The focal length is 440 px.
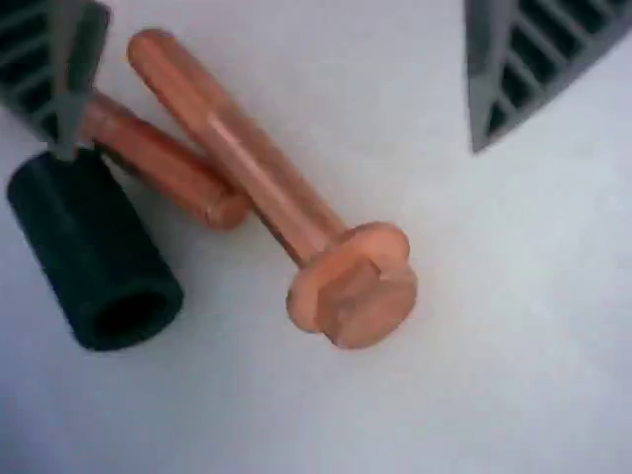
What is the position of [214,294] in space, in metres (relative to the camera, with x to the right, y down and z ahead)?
(-0.036, 0.020, 0.159)

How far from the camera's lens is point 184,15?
144 mm

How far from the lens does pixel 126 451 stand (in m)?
0.16

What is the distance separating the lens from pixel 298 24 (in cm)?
15.4

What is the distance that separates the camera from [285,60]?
0.15 metres

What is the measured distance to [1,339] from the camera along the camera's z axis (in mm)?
141

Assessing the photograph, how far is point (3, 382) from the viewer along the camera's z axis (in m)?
0.14

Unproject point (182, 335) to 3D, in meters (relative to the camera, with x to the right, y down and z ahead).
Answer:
(-0.047, 0.034, 0.157)

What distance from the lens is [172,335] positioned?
0.512 ft

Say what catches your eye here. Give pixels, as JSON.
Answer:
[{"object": "hollow black sleeve", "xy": [93, 263]}]

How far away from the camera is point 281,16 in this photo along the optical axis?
152 millimetres
